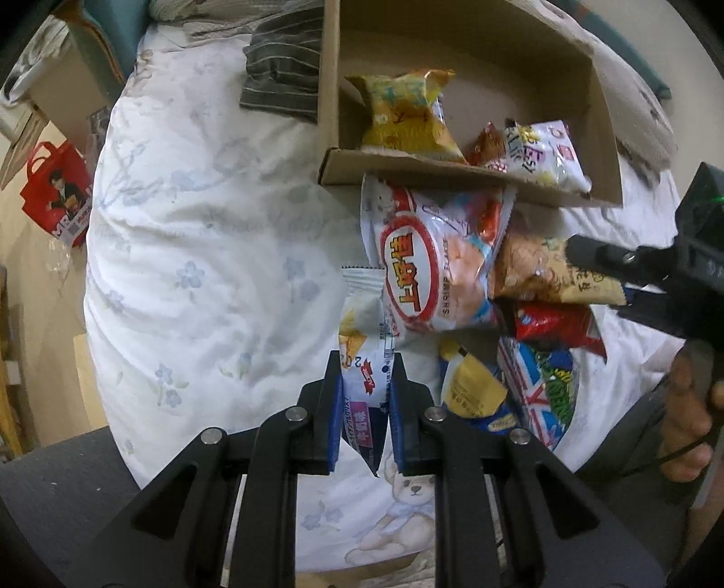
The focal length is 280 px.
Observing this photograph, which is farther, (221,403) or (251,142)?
(251,142)

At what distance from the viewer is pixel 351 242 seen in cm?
20.1

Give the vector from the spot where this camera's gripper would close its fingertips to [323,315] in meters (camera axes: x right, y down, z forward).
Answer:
(-0.027, -0.018, 0.056)

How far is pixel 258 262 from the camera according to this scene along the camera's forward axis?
18.5 centimetres

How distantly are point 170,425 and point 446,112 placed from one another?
1.167 ft

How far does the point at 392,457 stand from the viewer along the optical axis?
17.6 cm

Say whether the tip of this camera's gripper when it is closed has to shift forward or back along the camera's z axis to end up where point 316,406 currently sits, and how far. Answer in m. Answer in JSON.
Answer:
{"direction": "back", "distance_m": 0.046}

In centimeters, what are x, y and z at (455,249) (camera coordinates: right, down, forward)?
(5.2, -2.3, 15.2)

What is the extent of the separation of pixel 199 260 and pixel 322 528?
223 millimetres

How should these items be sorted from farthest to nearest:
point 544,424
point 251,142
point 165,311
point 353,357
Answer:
1. point 251,142
2. point 165,311
3. point 544,424
4. point 353,357

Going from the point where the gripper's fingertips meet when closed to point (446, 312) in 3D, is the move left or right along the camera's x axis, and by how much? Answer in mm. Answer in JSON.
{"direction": "right", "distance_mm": 47}

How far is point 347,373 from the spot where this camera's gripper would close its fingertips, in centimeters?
3.0

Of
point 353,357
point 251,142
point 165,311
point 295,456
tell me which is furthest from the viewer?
point 251,142

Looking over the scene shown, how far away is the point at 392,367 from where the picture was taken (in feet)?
0.34

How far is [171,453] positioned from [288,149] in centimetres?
26.2

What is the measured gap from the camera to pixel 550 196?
18.3cm

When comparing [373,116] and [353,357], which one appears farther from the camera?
[373,116]

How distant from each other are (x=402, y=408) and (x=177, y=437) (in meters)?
0.18

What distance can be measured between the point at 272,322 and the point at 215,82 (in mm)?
278

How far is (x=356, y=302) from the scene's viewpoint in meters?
0.10

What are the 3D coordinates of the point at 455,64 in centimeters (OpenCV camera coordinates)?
(9.8, -24.2, 21.2)

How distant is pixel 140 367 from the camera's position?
15.5 cm

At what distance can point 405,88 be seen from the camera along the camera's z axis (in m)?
0.15

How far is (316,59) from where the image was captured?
187 mm

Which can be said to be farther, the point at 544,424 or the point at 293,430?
the point at 544,424

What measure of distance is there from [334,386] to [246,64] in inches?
12.71

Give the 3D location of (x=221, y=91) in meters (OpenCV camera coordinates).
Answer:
(-0.152, -0.213, 0.212)
